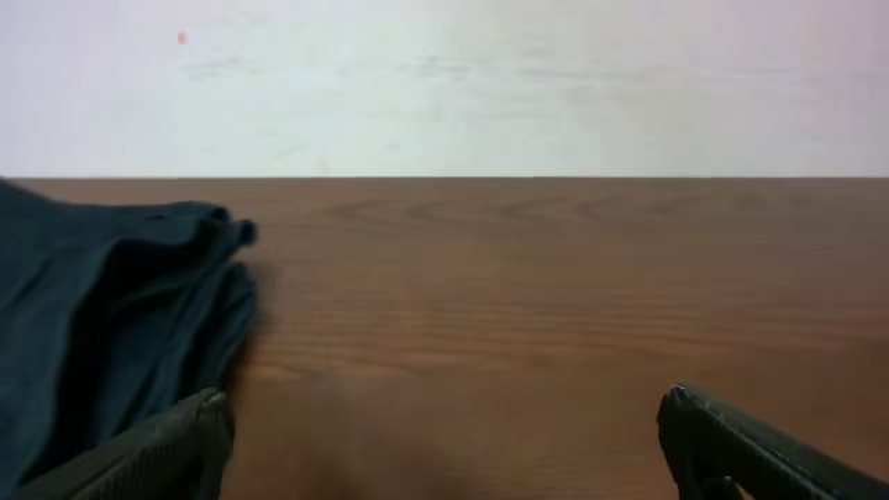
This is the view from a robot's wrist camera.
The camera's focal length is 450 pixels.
The lateral correction needed for the navy garment at pixel column 128, row 297 is to the left.
Measured along the approach axis, the fingertips are short of the navy garment at pixel column 128, row 297 by 4.6 in.
